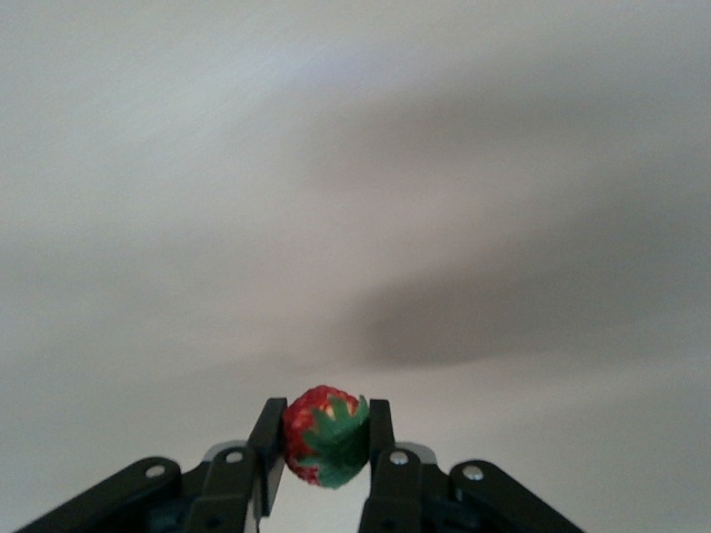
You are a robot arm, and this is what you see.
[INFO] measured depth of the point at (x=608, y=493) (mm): 237
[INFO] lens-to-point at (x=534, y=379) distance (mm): 212
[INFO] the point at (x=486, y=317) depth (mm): 201
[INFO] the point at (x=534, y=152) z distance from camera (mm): 173
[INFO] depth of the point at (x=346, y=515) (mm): 255
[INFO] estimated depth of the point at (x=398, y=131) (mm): 173
